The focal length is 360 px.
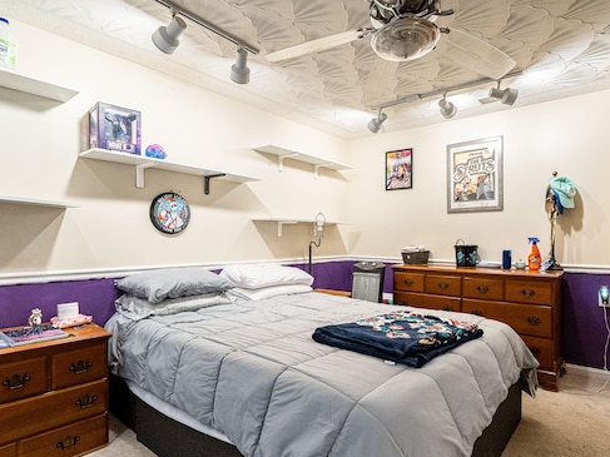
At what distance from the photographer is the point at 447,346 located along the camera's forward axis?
169 centimetres

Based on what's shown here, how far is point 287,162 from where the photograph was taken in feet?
13.7

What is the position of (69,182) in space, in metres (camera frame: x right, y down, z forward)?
(-1.61, -0.32, 2.67)

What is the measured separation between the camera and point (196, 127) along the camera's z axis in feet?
11.0

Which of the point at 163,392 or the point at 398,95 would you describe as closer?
the point at 163,392

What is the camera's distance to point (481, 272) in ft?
10.5

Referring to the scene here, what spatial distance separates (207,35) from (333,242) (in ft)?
9.33

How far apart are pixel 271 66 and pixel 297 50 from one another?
97 cm

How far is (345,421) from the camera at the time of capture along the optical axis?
1179mm

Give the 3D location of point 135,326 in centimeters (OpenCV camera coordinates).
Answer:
(-107, 63, 240)

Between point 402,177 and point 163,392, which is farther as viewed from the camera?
point 402,177

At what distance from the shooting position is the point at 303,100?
368 centimetres

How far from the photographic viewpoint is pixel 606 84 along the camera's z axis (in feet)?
9.80

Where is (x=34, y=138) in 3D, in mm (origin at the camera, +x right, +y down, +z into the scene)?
(-1742, -582, 2540)

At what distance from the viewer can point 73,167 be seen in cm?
269

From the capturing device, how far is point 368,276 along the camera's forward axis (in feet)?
12.5

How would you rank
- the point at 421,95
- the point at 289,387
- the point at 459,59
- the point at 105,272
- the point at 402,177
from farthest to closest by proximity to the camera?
1. the point at 402,177
2. the point at 421,95
3. the point at 105,272
4. the point at 459,59
5. the point at 289,387

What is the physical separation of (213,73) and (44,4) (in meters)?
1.13

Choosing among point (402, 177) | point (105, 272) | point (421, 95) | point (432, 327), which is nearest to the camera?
point (432, 327)

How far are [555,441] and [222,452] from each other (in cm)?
202

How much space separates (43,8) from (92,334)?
1977 millimetres

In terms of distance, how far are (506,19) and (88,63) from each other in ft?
9.37

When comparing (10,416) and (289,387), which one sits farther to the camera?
(10,416)
